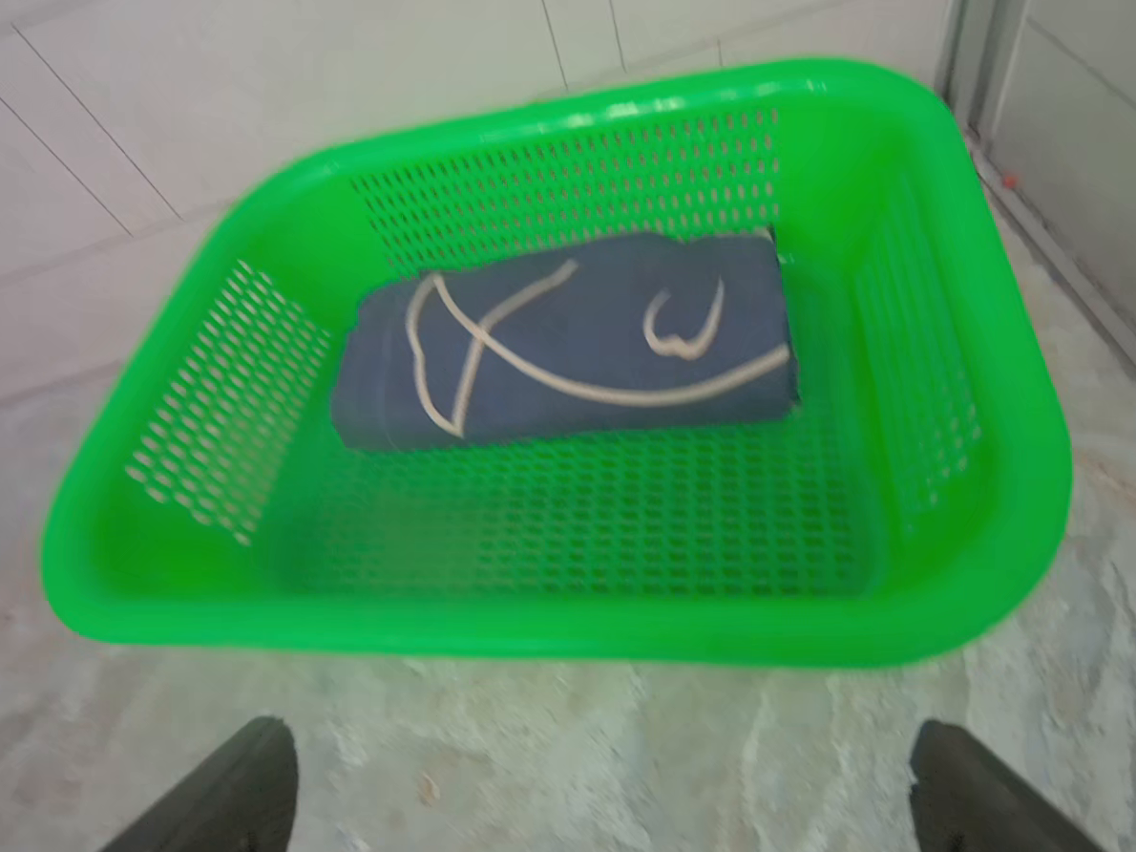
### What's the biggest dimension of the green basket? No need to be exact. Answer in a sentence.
The longest visible dimension of the green basket is 38 cm.

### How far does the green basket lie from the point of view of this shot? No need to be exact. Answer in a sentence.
The depth of the green basket is 20 cm.

